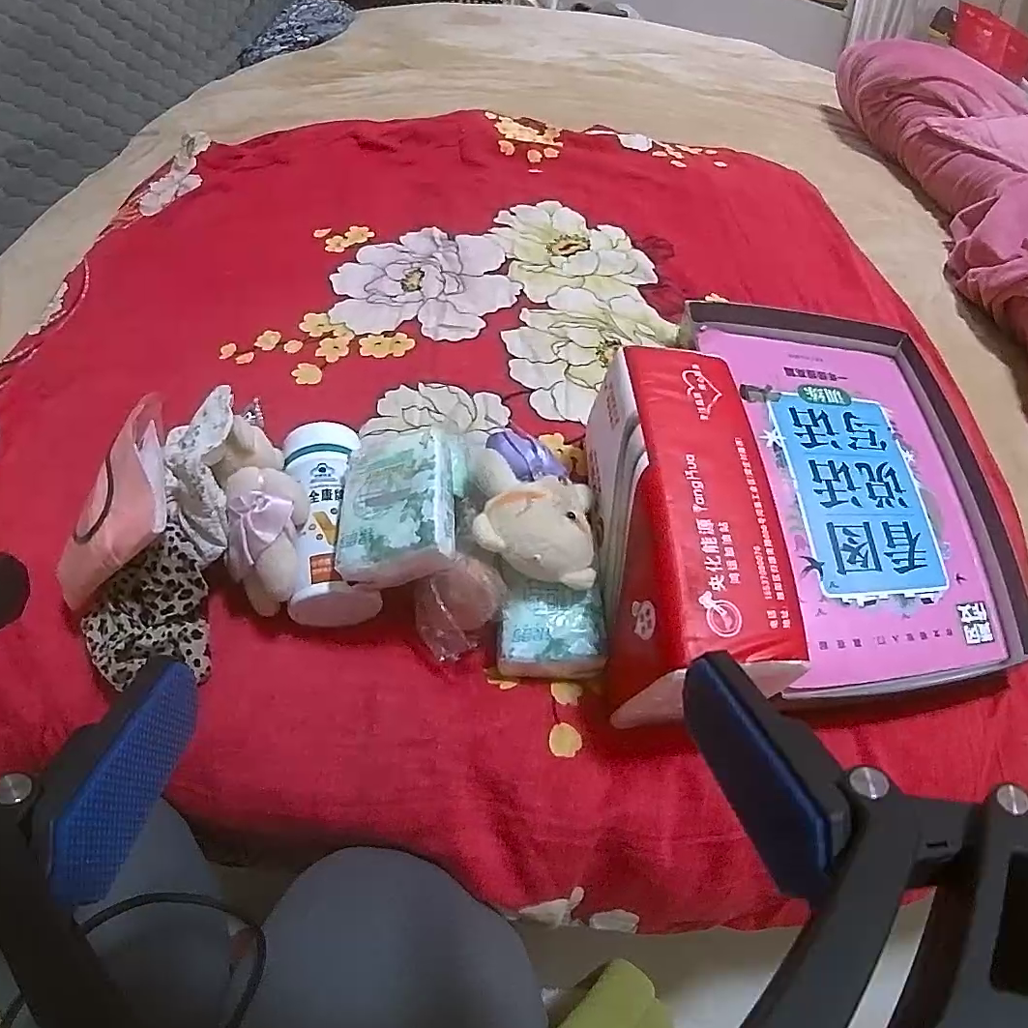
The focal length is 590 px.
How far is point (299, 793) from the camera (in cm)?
25.5
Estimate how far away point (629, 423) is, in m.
0.28
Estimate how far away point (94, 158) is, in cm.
75.0
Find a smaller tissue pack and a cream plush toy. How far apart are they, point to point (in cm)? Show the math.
Smaller tissue pack: pixel (398, 494), depth ≈ 27.8 cm
Cream plush toy: pixel (533, 525), depth ≈ 26.8 cm
Difference in the image plane ≈ 6.3 cm
Depth difference = 27.8 − 26.8 = 1.0 cm
Distance = √(difference in the image plane² + depth difference²) = √(6.3² + 1.0²) = 6.4 cm
